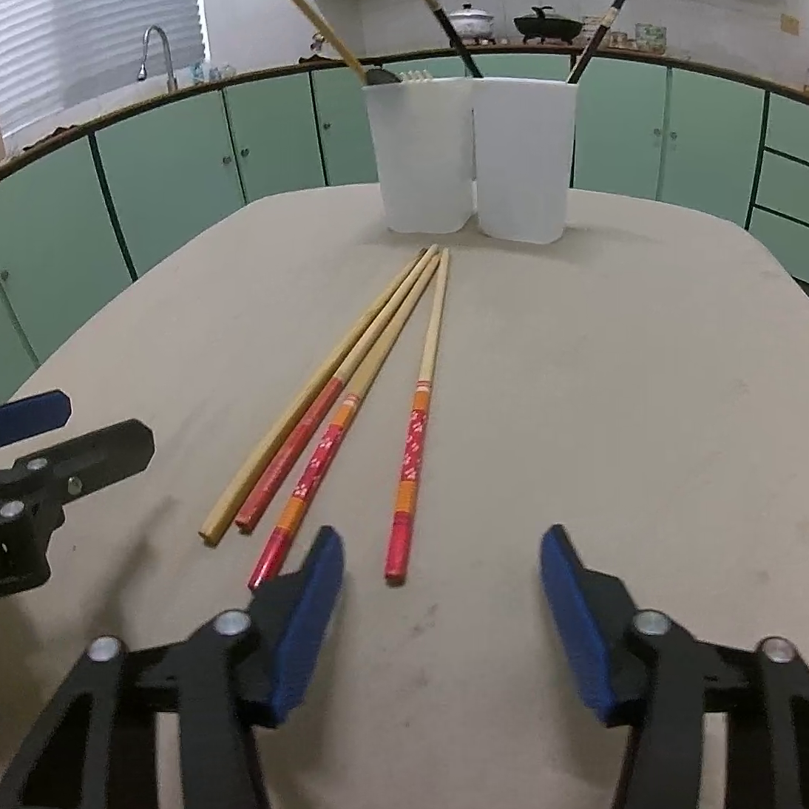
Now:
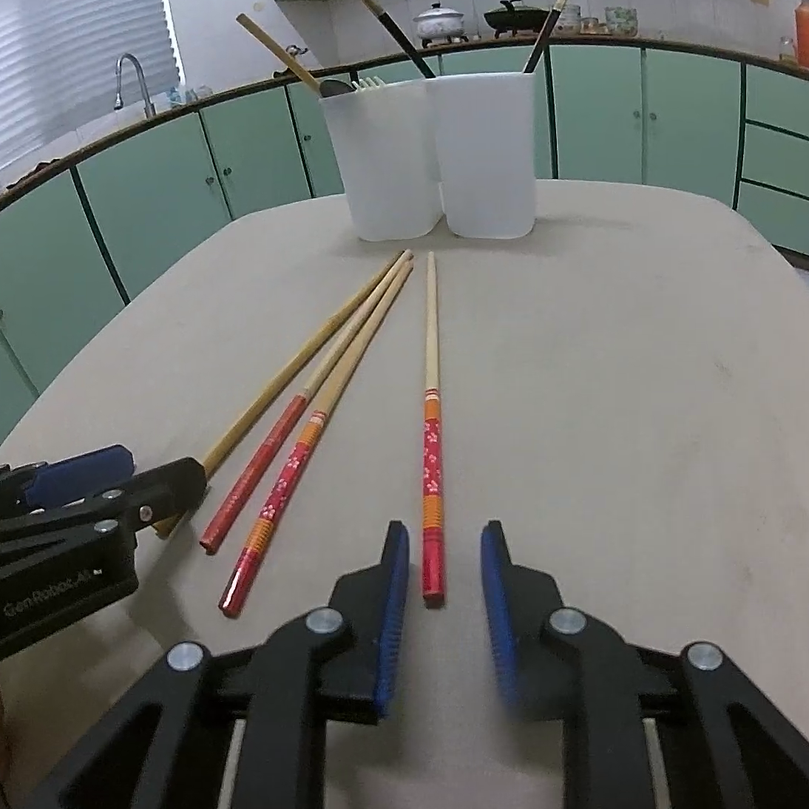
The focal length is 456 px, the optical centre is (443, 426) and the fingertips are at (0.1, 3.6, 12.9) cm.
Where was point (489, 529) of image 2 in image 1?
[553, 533]
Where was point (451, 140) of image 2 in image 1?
[492, 140]
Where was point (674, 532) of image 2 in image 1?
[692, 537]
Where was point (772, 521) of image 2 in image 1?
[779, 534]
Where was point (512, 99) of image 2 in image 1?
[556, 105]
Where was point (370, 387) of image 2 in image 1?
[400, 374]
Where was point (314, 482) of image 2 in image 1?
[343, 464]
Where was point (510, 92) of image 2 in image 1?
[555, 98]
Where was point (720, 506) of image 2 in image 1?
[734, 516]
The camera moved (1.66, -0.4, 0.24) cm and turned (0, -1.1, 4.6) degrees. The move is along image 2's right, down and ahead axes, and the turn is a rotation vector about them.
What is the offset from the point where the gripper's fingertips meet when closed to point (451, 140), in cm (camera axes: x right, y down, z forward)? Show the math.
Match in image 1: (492, 140)
Lens distortion: too large to triangulate
Estimated depth ~ 25.9 cm
Right of the camera ~ 0.5 cm
Down from the camera ~ -19.0 cm
Offset = (right, down, depth) - fingertips = (0.5, -19.0, 25.9) - (0.1, 3.6, 12.9) = (0.4, -22.6, 13.0) cm
If I closed now, would that point be between the fingertips? no
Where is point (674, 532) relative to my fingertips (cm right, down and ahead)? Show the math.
Match in image 1: (692, 537)
Lens distortion: too large to triangulate
Estimated depth ~ 12.7 cm
Right of the camera ~ 7.3 cm
Down from the camera ~ 3.3 cm
Offset = (right, down, depth) - fingertips = (7.3, 3.3, 12.7) - (0.1, 3.6, 12.9) = (7.2, -0.3, -0.2) cm
If I closed now, would that point be between the fingertips? no
